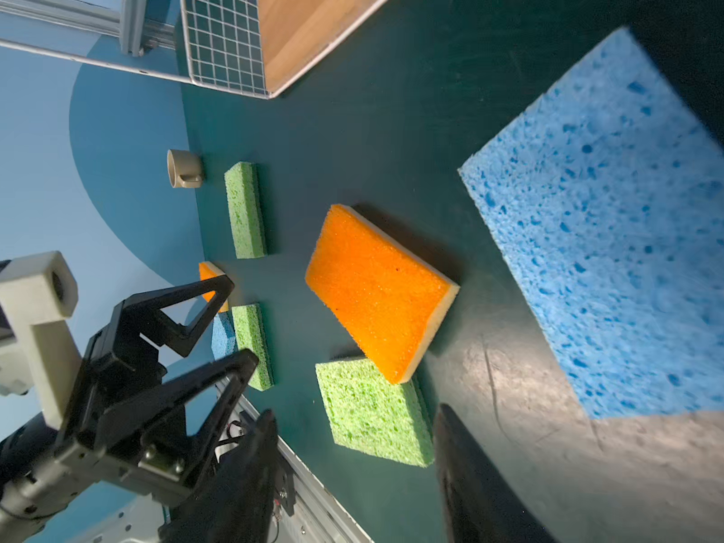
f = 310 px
Q1. Compared with the gripper, is the blue sponge at [637, 225] farther left?
A1. no

Q2. To come in line with the gripper, should the orange sponge at [378, 291] be moved right or left in this photo?
A2. left

Q3. which direction in depth does the blue sponge at [637, 225] travel to get to the orange sponge at [378, 291]: farther from the camera or closer to it?
A3. farther

